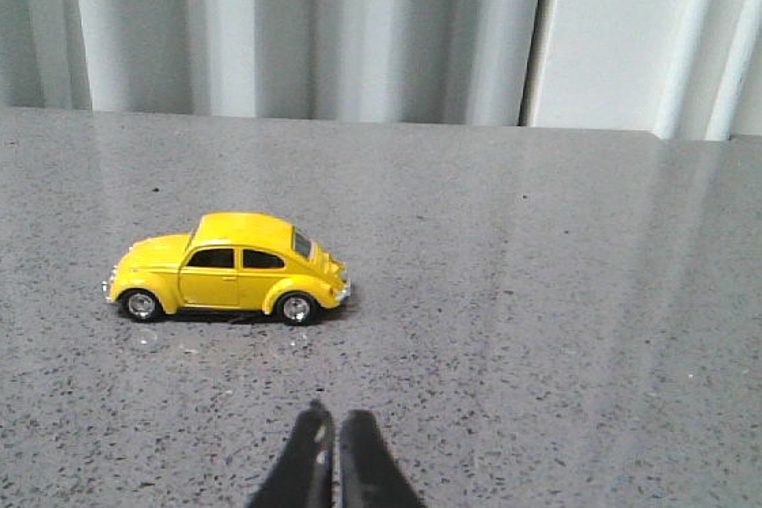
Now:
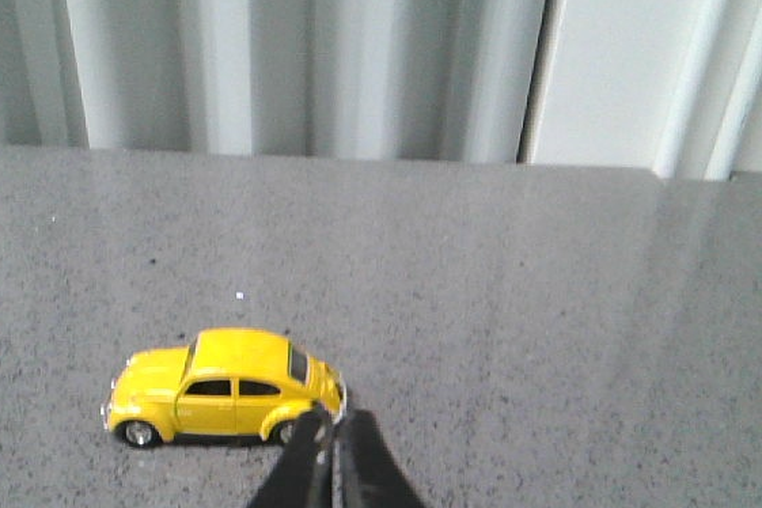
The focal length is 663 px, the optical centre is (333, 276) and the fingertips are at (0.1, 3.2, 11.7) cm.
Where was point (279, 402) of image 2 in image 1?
[282, 274]
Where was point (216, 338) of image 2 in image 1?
[219, 217]
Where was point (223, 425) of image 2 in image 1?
[226, 299]
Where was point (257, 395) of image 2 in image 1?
[261, 268]
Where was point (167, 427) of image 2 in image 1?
[170, 299]
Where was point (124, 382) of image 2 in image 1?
[126, 260]
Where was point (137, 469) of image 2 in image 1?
[139, 337]
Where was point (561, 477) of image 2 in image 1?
[567, 349]
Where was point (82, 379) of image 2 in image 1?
[84, 272]
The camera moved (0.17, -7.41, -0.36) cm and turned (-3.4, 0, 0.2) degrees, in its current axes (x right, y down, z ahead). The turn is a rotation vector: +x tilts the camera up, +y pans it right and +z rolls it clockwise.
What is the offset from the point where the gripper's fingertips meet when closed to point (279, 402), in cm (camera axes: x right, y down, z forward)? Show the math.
Match in image 1: (282, 274)
Lens distortion: small
Without the rotation = (282, 274) rotated by (3.4, 0, -0.2) degrees = (282, 235)
Parallax in y = 235 - 402 = -167 px
Pixels from centre = 235 - 276 = -41 px
Depth = (focal length · move down - pixels from centre · move ahead) / parallax = (663 · (-7.41) - (-41) · (-0.36)) / (-167) = (-4912.83 - 14.76) / (-167) = -4927.59 / (-167) = 29.5 cm
Right of the camera = (x - centre x) · depth / focal length = (279 - 333) · 29.5 / 663 = -2.4 cm
Down from the camera = (y - centre y) · depth / focal length = (402 - 276) · 29.5 / 663 = 5.6 cm
From the fingertips = (right, down, depth) - fingertips = (-2.4, 5.6, 29.5) - (0.1, 3.2, 11.7) = (-2.5, 2.4, 17.8) cm
Between the fingers? no
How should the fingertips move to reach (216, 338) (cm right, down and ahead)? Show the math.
Match in image 1: (219, 217)
Lens distortion: small
Without the rotation = (219, 217) rotated by (3.4, 0, -0.2) degrees = (218, 177)
Parallax in y = 177 - 338 = -161 px
Pixels from centre = 177 - 276 = -99 px
Depth = (focal length · move down - pixels from centre · move ahead) / parallax = (663 · (-7.41) - (-99) · (-0.36)) / (-161) = (-4912.83 - 35.64) / (-161) = -4948.47 / (-161) = 30.7 cm
Right of the camera = (x - centre x) · depth / focal length = (216 - 333) · 30.7 / 663 = -5.4 cm
Down from the camera = (y - centre y) · depth / focal length = (338 - 276) · 30.7 / 663 = 2.9 cm
From the fingertips = (right, down, depth) - fingertips = (-5.4, 2.9, 30.7) - (0.1, 3.2, 11.7) = (-5.5, -0.3, 19.0) cm
Between the fingers? no
